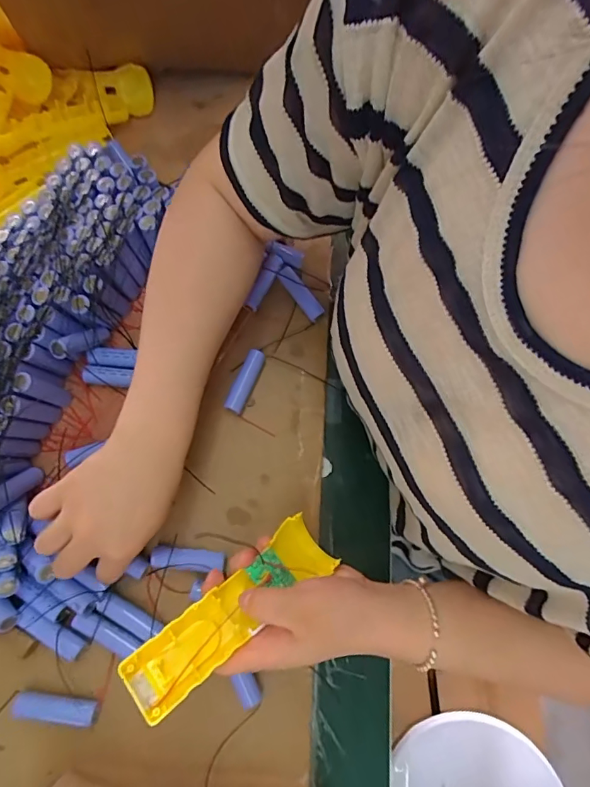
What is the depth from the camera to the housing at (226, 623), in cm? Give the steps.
Edge pixels: (132, 698), (314, 541)
Real size across the view: about 17.3 cm
Size in pixels = sqrt((314 - 132)^2 + (698 - 541)^2) = 240 px
Focal length: about 450 px
Distance from the camera = focal length * real size / size in pixels = 450 * 17.3 / 240 = 32.4 cm
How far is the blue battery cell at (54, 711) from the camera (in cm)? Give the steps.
Edge pixels: (11, 703), (97, 715)
Real size across the view: about 7.2 cm
Size in pixels = sqrt((97 - 11)^2 + (715 - 703)^2) = 87 px
Distance from the camera = focal length * real size / size in pixels = 450 * 7.2 / 87 = 37.2 cm
